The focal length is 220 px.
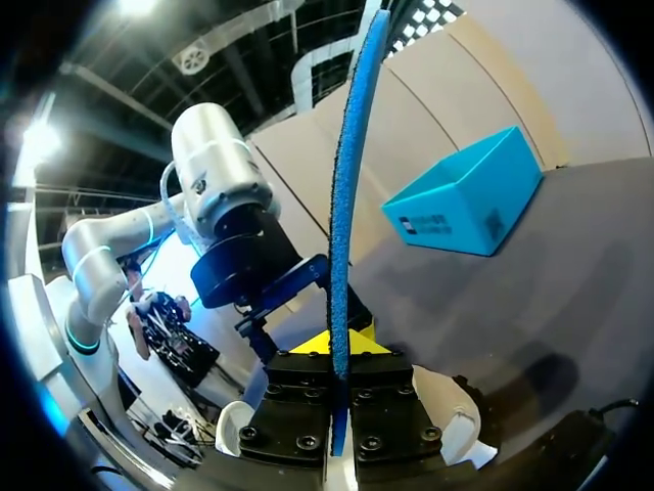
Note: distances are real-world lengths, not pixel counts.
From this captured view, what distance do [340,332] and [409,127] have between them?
6.468 feet

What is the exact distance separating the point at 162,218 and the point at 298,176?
4.011ft

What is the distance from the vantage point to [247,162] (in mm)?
201

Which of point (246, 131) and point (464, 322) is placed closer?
point (464, 322)

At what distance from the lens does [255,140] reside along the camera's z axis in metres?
1.444

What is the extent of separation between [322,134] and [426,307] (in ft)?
5.741

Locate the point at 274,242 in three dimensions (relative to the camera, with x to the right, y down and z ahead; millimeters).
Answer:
(-58, -7, 180)

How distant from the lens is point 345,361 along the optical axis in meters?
0.081

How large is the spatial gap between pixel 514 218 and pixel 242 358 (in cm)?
239.0

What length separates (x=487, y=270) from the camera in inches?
11.32

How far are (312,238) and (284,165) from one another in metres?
0.616

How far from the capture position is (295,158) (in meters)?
1.562

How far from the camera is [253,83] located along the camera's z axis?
11.168 feet

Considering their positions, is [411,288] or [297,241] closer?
[411,288]

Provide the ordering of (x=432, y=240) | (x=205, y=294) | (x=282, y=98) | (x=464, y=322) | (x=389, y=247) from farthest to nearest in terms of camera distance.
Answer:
(x=282, y=98) > (x=389, y=247) > (x=432, y=240) > (x=464, y=322) > (x=205, y=294)

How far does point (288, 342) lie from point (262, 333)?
0.464 metres

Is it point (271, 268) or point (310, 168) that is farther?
point (310, 168)

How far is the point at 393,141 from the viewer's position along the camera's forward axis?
165.8 centimetres

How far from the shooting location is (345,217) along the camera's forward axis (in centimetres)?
7.3

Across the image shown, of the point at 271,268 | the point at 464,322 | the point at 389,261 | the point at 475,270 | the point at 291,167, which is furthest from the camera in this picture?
the point at 291,167

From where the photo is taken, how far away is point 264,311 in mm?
200

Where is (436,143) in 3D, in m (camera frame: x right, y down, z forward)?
(0.842, -0.953, 1.600)

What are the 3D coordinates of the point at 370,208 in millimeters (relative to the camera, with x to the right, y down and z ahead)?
(241, -363, 1767)
